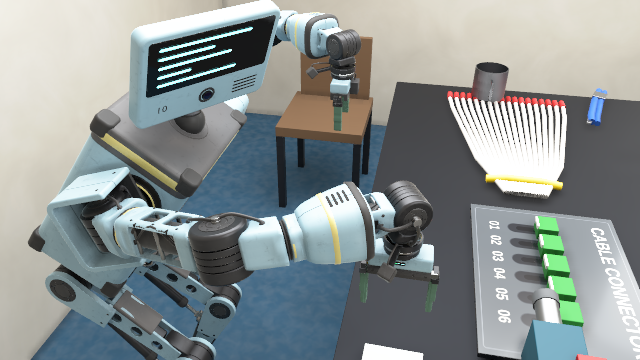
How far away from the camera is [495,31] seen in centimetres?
320.9

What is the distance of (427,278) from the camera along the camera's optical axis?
37.14 inches

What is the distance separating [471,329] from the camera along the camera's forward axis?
3.886 feet

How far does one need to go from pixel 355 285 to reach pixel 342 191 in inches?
19.51

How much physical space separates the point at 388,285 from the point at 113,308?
71.8cm

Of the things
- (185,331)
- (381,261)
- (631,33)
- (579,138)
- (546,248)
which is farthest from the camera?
(631,33)

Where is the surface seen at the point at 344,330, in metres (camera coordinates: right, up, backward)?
(0.053, -0.327, -1.180)

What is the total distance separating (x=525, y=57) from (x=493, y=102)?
49.53 inches

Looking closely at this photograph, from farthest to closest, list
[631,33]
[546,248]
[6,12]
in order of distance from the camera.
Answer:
[631,33]
[6,12]
[546,248]

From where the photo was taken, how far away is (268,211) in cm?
282.5

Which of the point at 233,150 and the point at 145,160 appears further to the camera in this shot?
the point at 233,150

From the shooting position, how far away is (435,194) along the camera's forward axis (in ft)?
5.359

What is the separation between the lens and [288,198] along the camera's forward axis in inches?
115.27

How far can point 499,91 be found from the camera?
7.109ft

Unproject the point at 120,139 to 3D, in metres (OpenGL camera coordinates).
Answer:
(-0.398, 0.081, -1.083)

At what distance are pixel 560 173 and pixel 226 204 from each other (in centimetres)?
172.0

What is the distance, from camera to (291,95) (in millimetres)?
3700

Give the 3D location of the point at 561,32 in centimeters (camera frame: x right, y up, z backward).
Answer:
(139.7, 85.3, -313.8)

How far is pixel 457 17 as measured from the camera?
321.2 cm

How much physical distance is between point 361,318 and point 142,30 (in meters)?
0.745

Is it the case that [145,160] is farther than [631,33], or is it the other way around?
[631,33]

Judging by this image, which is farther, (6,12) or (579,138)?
(579,138)

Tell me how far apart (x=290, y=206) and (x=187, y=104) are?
178.4 centimetres
